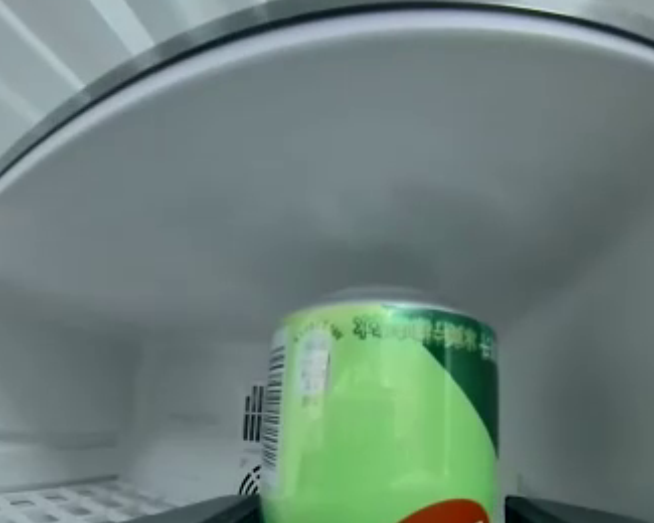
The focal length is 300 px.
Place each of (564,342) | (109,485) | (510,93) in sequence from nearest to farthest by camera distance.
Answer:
1. (510,93)
2. (564,342)
3. (109,485)

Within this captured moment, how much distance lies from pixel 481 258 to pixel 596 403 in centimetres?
7.3

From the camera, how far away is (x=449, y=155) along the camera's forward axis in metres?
0.070

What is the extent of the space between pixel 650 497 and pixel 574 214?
0.099m

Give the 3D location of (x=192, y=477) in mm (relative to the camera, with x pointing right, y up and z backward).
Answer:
(-129, -181, -219)

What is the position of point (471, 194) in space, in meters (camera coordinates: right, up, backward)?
(0.038, 0.020, -0.079)

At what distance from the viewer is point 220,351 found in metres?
0.265

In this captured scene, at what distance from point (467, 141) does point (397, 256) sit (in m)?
0.055

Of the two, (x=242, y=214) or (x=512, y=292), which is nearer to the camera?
(x=242, y=214)

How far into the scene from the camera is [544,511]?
0.044 metres

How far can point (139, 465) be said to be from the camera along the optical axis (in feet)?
0.767

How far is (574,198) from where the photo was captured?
0.069 metres

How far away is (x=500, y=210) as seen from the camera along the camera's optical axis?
3.21 inches

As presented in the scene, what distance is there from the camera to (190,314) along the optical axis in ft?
0.674

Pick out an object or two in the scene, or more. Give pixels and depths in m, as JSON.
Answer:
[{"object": "green can", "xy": [383, 515], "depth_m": 0.040}]

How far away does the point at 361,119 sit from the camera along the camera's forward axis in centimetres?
6.6

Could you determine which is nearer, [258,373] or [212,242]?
[212,242]

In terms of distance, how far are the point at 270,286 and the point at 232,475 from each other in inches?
7.11
